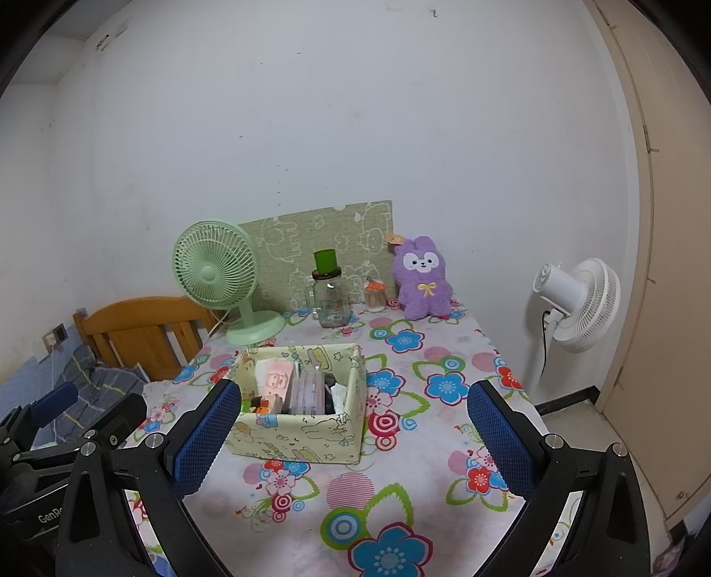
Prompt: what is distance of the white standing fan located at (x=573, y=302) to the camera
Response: 58.1 centimetres

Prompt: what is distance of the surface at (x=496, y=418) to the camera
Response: 8.4 centimetres

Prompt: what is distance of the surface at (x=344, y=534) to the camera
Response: 21.8 centimetres

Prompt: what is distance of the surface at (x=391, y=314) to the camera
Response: 70.3 centimetres

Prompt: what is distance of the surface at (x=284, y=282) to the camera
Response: 78.8 centimetres

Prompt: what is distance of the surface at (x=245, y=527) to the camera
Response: 22.4 centimetres

